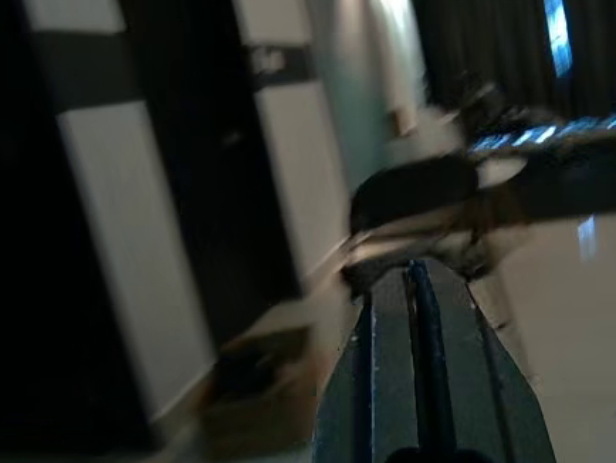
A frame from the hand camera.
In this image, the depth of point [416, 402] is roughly 7.7 cm.
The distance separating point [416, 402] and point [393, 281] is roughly 2.3 cm.
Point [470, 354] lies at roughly 8.0 cm from the camera.
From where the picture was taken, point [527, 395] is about 7.7 cm away.
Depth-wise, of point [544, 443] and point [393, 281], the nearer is point [544, 443].
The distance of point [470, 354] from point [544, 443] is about 1.5 cm.
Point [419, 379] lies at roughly 7.9 cm from the camera.
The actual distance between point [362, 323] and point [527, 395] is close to 2.7 cm.
